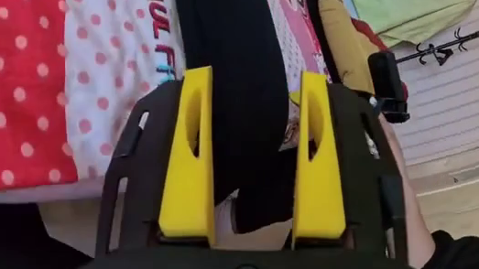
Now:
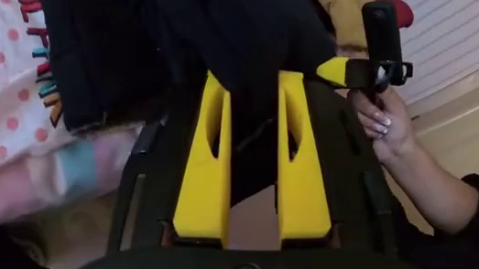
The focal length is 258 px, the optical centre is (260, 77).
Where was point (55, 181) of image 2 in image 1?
hidden
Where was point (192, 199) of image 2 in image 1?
moved
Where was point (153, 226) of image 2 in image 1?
on the gripper
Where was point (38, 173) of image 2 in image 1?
hidden
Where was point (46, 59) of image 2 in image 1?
[167, 77]
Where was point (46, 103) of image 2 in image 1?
hidden
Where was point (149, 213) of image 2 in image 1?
on the gripper
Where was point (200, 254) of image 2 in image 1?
on the gripper
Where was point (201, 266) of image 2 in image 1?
on the gripper
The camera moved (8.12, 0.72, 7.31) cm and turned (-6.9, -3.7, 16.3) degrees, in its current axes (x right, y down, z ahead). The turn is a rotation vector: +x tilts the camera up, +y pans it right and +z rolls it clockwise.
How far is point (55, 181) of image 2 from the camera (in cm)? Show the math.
Same point in image 1: hidden, so can't triangulate
Depth ≈ 13.4 cm
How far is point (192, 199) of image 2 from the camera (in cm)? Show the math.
Same point in image 1: it moved, so can't triangulate
Depth ≈ 6.8 cm
